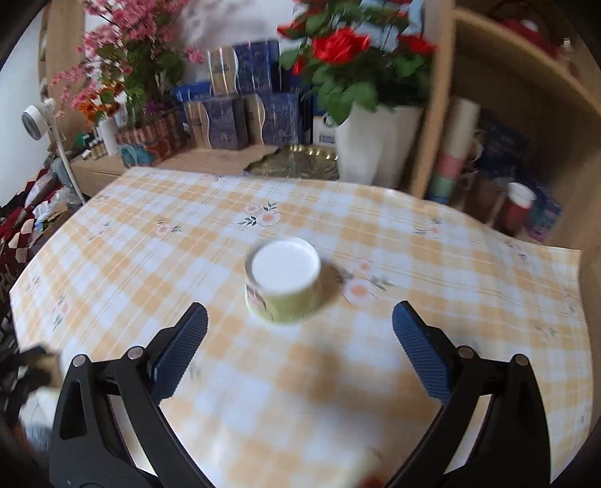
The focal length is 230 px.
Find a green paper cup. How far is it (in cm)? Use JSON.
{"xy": [282, 270], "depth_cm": 21.1}
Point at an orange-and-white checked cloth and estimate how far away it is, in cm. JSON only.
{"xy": [270, 405], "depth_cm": 16.2}
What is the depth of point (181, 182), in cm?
44.1
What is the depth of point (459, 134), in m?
0.285
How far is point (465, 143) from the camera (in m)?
0.292
